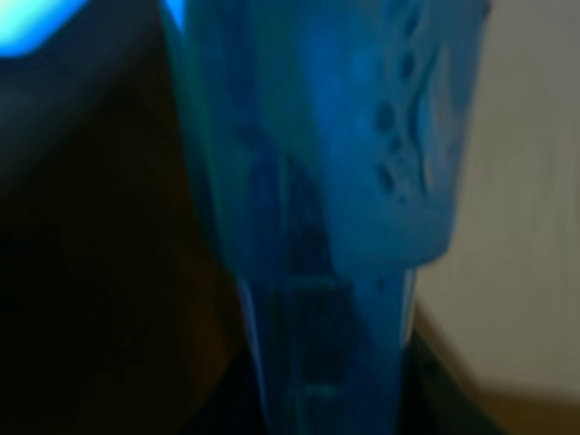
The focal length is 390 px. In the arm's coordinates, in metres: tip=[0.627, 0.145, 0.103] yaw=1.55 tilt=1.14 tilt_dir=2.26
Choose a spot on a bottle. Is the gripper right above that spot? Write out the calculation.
Bottle: pixel (324, 83)
Going straight down, the gripper lands at: (81, 333)
Offset right in the image ≈ -0.039 m, after correcting for the viewing angle (in raw pixels, the point is right of the landing spot)
Offset up in the image ≈ 0.046 m
Image right, in the arm's axes = (cos(yaw), sin(yaw)) = (cos(1.55), sin(1.55)) = (0.021, 1.000)
Image up, in the arm's axes = (-sin(yaw), cos(yaw)) = (-1.000, 0.021)
Move = offset right × image right + offset up × image up = -0.039 × (0.021, 1.000) + 0.046 × (-1.000, 0.021) = (-0.047, -0.038) m
Goal = tip + move = (0.627, 0.145) + (-0.047, -0.038) = (0.580, 0.107) m
Distance to move = √((-0.047)² + (-0.038)²) = 0.060 m
Lined up (within 0.02 m)? 0.060 ≥ 0.02, so no
